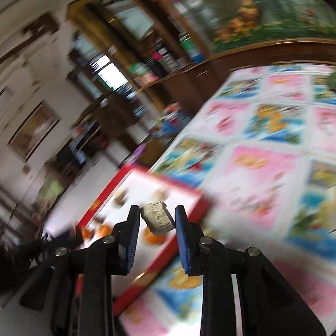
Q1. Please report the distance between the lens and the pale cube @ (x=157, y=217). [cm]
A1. Depth: 11.6 centimeters.

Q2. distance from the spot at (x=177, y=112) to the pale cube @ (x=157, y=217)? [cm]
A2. About 175.2 centimeters apart.

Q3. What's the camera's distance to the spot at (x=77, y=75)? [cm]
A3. 362.1 centimeters.

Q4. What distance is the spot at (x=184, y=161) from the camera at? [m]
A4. 0.336 meters from the camera.

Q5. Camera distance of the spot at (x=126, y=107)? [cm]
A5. Somewhere near 357.2 centimeters.

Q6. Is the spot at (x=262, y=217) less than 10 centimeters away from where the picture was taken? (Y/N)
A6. N.

